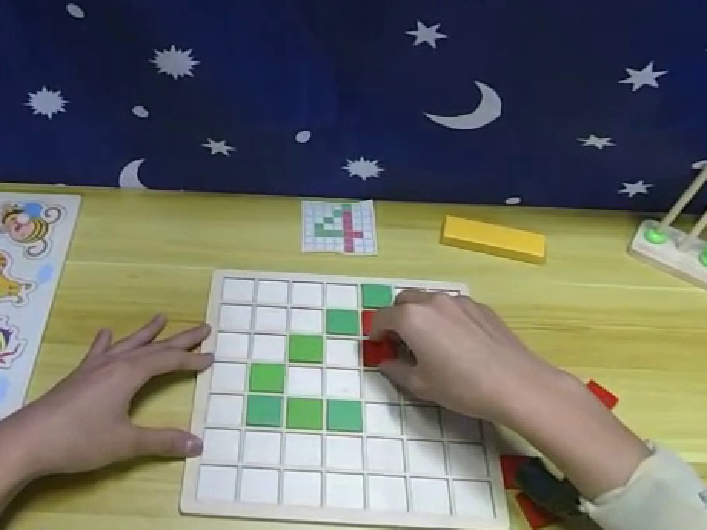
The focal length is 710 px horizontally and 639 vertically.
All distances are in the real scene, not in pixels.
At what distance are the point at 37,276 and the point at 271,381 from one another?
22.7 centimetres

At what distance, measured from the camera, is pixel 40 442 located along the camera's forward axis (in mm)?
417

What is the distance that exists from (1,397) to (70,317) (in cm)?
8.6

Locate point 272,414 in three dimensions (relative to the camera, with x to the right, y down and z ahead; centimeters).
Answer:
(-6.2, 12.3, 53.4)

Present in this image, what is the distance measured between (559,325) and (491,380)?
0.20 metres

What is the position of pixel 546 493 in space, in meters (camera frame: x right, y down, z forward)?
(0.119, 0.158, 0.475)

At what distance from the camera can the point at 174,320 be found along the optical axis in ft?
1.86

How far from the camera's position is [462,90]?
0.57 m

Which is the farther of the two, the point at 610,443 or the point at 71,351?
the point at 71,351

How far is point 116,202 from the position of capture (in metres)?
0.65

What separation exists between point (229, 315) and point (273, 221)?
127mm

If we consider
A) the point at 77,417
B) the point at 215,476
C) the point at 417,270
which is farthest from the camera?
the point at 417,270

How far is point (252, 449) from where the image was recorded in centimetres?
51.7

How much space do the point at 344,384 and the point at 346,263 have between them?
0.433 feet

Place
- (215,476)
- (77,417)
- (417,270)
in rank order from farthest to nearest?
(417,270)
(215,476)
(77,417)

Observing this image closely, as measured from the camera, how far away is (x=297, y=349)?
57.4 cm

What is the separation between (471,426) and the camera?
1.803 ft

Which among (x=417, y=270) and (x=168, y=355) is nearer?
(x=168, y=355)

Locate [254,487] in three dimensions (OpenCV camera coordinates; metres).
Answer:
(-0.070, 0.171, 0.501)

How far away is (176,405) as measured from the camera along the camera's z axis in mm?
526

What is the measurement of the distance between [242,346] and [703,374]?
37.3 centimetres

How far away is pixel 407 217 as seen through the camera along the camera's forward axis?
0.68 m
